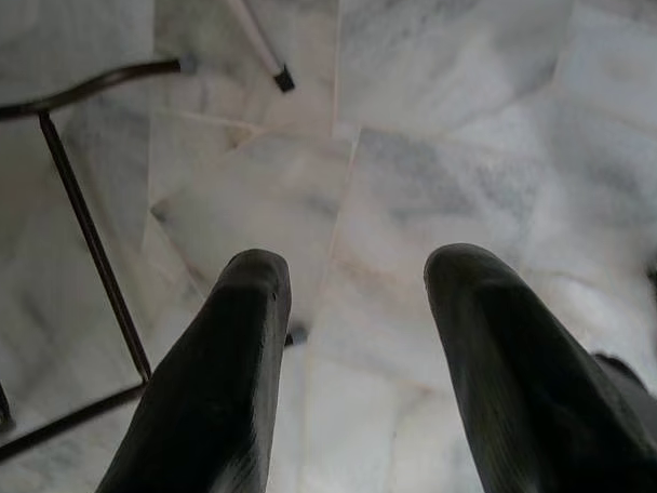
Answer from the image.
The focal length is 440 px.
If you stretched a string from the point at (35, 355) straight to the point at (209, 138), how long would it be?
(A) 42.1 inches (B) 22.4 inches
B
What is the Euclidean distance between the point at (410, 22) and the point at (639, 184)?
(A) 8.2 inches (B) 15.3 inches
B
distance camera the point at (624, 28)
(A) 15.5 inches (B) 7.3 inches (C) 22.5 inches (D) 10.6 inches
C
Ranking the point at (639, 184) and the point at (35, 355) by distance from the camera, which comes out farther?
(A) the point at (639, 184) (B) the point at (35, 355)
B
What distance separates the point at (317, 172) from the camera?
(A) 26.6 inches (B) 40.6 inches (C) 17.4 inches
A
